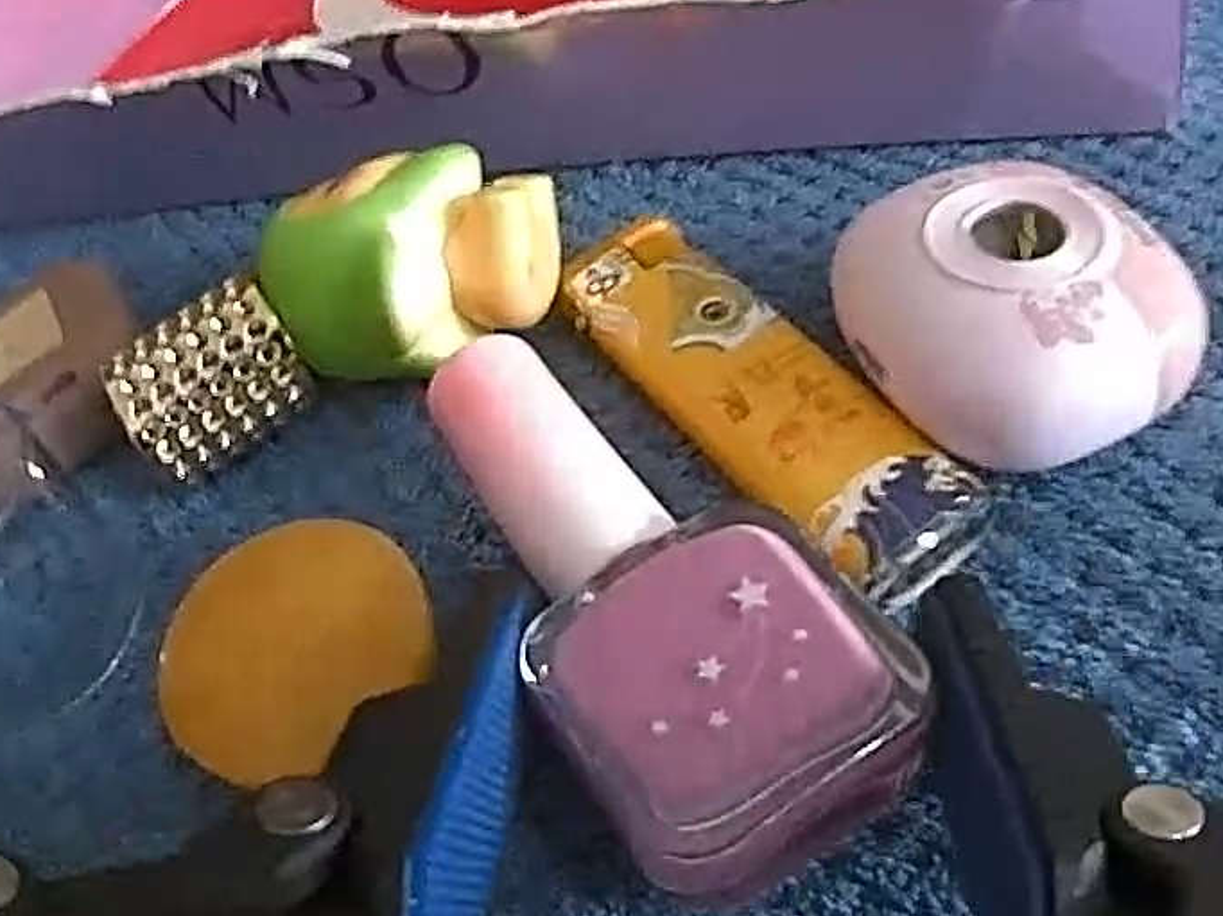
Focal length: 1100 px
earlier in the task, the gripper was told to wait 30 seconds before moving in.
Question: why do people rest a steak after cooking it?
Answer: resting helps it hold on to its juices when you cut it.

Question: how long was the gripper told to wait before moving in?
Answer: 30 seconds

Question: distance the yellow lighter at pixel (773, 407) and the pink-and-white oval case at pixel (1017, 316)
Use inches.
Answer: Close to 1.4 inches.

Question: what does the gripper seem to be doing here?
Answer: picking up the nail polish

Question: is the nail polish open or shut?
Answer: it's shut, with its cap on.

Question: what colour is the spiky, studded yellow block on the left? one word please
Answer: metallic

